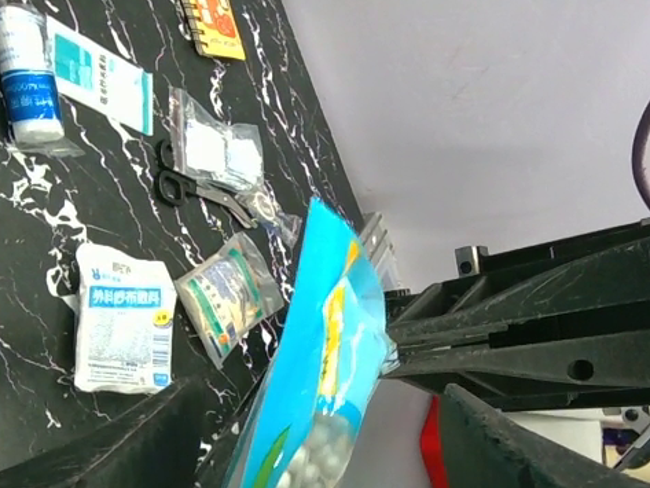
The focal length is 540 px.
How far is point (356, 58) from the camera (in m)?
0.776
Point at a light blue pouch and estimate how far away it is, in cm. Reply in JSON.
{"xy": [335, 345], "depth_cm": 9.5}
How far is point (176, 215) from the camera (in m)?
0.501
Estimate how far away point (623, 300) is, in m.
0.191
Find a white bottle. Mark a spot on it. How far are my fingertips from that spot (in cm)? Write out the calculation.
Where the fingertips would meet: at (317, 390), depth ≈ 14.9 cm
White bottle: at (18, 25), depth ≈ 35.3 cm
Forward = object depth - fingertip depth = 35.3 - 14.9 = 20.4 cm
Right of the fingertips ≈ -20.1 cm
Down from the fingertips ≈ -21.5 cm
Total distance = √(forward² + right² + down²) = √(20.4² + (-20.1)² + (-21.5)²) = 35.8 cm
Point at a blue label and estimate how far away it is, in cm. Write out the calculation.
Location: (29, 91)
Edges: (30, 71), (31, 118)
Size in the image = √((31 - 30)² + (118 - 71)²) = 47 px
Real size ≈ 3.1 cm
Distance from the camera = focal length × real size / size in the image = 540 × 3.1 / 47 = 35.6 cm
